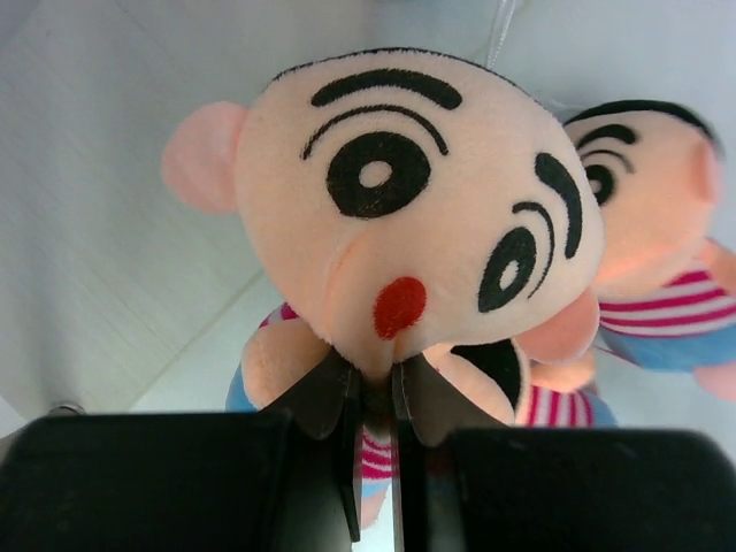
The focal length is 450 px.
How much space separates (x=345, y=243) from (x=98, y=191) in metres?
0.234

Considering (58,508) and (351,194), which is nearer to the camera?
(58,508)

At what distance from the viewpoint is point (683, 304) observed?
0.236 meters

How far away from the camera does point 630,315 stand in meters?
0.257

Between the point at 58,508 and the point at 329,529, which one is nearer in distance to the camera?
the point at 58,508

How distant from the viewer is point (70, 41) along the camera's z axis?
26.1cm

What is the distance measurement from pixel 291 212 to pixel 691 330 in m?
0.238

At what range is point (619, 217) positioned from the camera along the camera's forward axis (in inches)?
8.50

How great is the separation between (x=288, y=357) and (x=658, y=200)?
0.613 feet

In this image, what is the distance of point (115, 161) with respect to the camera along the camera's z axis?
26.6cm

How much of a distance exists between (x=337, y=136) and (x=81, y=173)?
0.238 metres

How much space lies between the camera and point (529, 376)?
255mm

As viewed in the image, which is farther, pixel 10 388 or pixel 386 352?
pixel 10 388

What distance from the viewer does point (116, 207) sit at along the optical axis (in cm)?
26.9

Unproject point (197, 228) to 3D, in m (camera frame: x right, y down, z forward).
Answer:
(-0.105, -0.029, 0.267)

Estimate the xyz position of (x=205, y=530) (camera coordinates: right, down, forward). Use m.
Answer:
(-0.011, 0.017, 0.030)

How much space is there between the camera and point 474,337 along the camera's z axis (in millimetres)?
114
